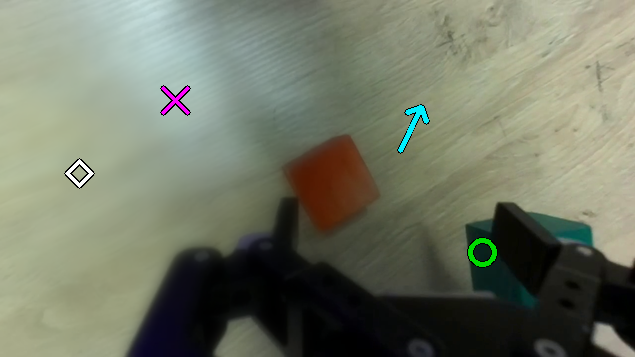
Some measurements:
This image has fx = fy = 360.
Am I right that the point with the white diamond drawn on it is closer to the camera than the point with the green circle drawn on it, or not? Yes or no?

yes

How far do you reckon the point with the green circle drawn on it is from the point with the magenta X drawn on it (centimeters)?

Approximately 21.2 centimeters.

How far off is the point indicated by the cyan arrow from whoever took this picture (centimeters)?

Depth: 24.0 centimeters.

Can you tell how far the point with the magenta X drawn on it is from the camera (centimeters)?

It's about 21.1 centimeters away.

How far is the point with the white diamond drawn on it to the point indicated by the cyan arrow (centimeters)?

About 20.9 centimeters apart.

